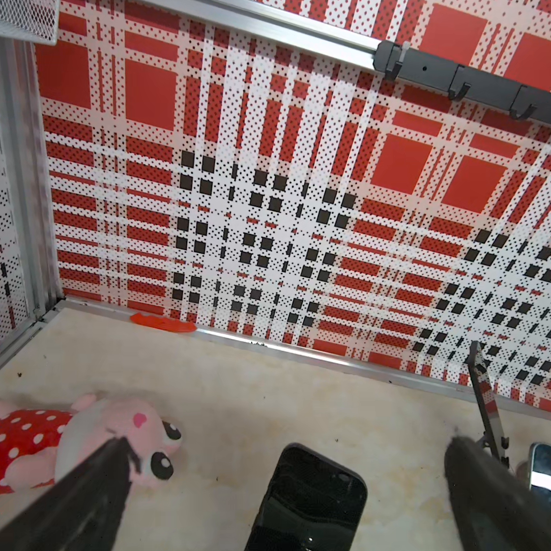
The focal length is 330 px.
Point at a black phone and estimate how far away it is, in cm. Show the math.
Pixel: (307, 507)
Opposite edges: (261, 502), (354, 535)
Apparent span = sqrt((354 - 261)^2 + (535 - 502)^2) = 99 px
Actual span ≈ 7.3 cm
Distance = focal length * actual span / apparent span = 330 * 7.3 / 99 = 24.3 cm
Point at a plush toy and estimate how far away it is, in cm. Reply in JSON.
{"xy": [54, 446], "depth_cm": 32.0}
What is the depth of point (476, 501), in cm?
8.1
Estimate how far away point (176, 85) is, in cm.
44.7
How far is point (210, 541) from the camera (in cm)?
34.5
